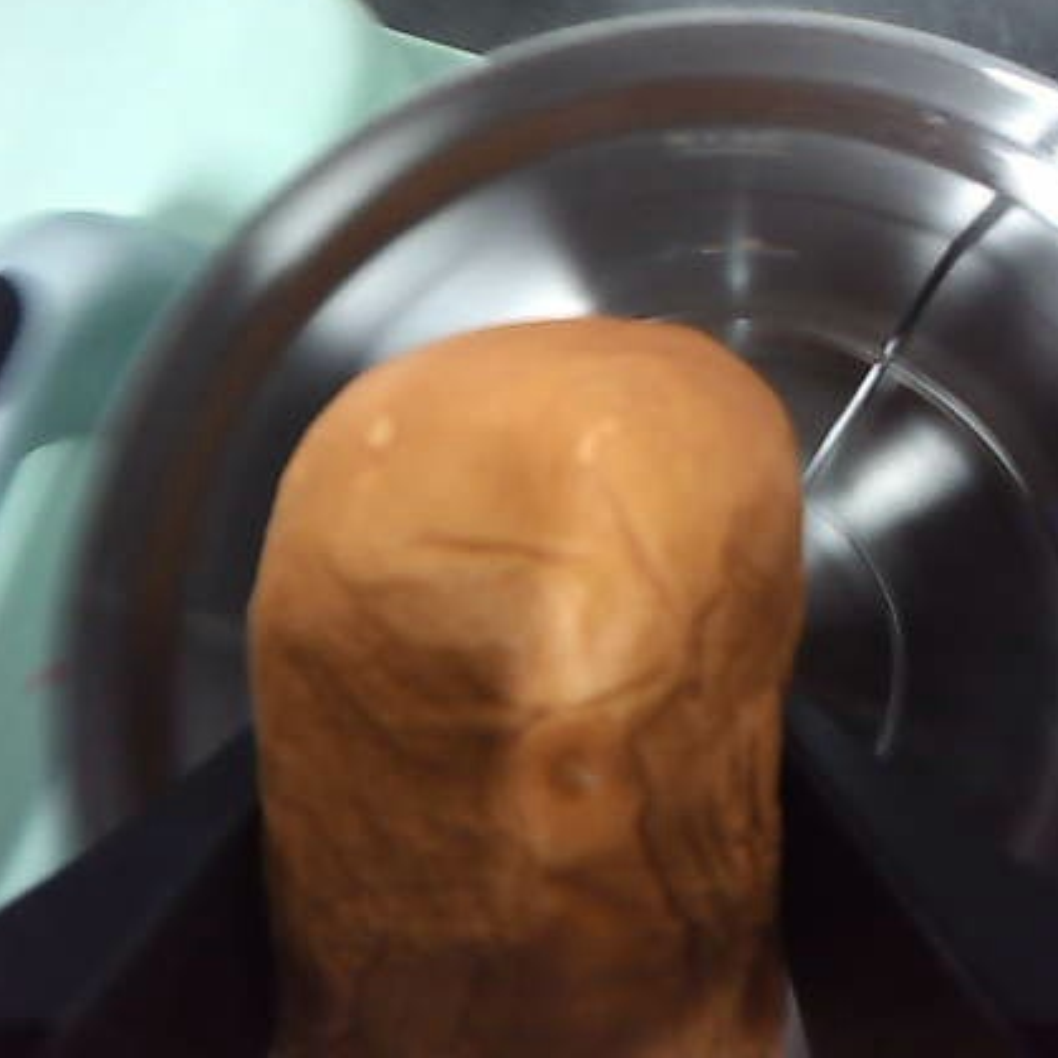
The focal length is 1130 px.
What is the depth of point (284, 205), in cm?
13.6
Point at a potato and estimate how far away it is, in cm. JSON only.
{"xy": [534, 705], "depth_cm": 8.0}
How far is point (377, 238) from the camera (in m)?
0.137
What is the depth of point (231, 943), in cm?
9.0
